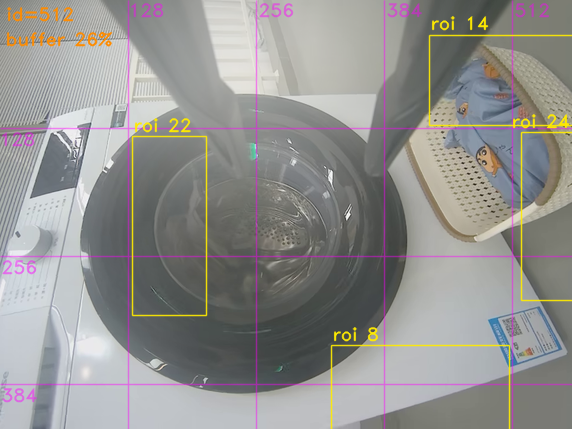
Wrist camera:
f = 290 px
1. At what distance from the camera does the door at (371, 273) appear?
It's 15.8 in away.
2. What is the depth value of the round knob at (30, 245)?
17.0 in.
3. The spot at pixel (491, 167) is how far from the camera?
17.4 in, roughly.
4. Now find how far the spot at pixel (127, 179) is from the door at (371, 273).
My estimate is 15.4 in.
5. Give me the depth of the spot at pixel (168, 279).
It's 16.2 in away.
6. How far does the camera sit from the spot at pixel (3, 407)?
It's about 13.5 in away.
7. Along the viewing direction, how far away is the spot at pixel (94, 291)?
15.1 in.
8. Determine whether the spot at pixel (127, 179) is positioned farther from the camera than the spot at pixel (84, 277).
Yes
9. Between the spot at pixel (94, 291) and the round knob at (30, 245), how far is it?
Best guess: 5.7 in.
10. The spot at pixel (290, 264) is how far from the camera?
Somewhere near 19.2 in.
